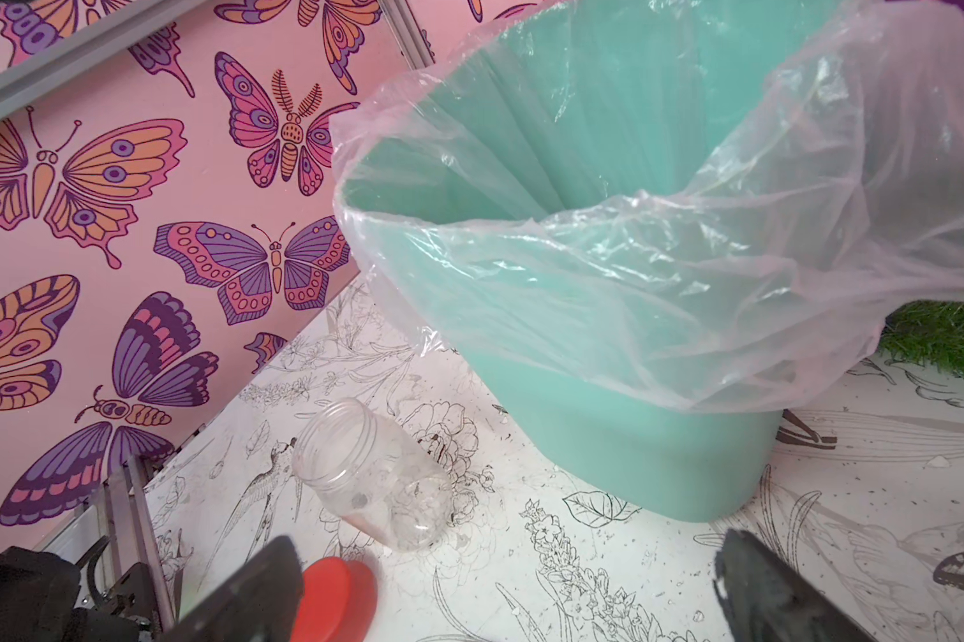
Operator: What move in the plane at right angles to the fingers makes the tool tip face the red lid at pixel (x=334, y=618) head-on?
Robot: 5.3 in to the left; 9.8 in down.
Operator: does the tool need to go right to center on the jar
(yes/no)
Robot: No.
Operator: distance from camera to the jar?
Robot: 11.7 in.
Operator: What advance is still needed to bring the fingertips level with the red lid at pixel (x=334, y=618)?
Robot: 5.2 in.
